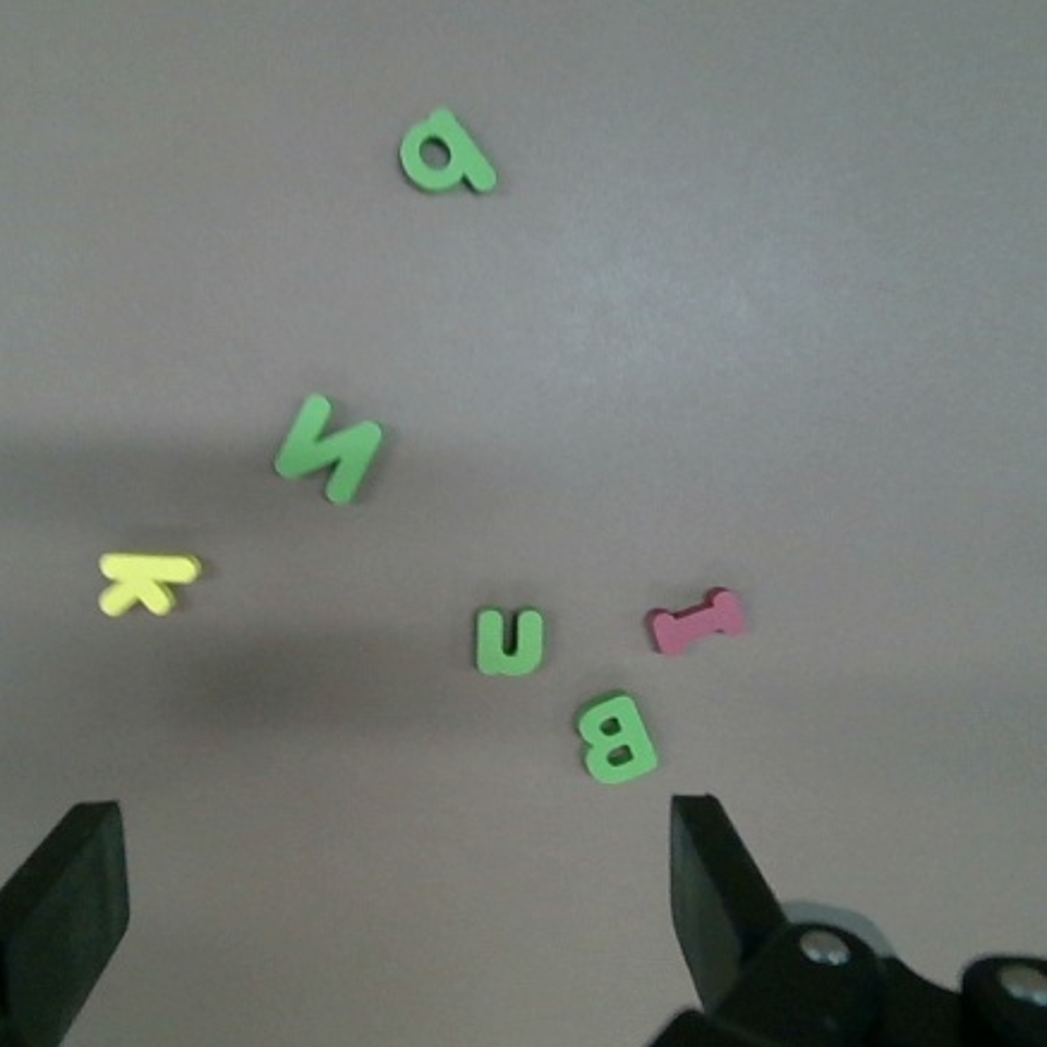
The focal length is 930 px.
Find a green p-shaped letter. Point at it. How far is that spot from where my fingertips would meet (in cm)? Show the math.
Where the fingertips would meet: at (399, 813), depth ≈ 16.4 cm
Green p-shaped letter: at (442, 130), depth ≈ 31.6 cm
Ahead = object depth - fingertip depth = 31.6 - 16.4 = 15.2 cm
Right of the fingertips ≈ 0.5 cm
Down from the fingertips ≈ -17.8 cm
Straight-line distance = √(ahead² + right² + down²) = √(15.2² + 0.5² + (-17.8)²) = 23.4 cm
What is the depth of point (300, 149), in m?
0.32
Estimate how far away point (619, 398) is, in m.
0.33
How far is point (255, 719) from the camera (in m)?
0.34
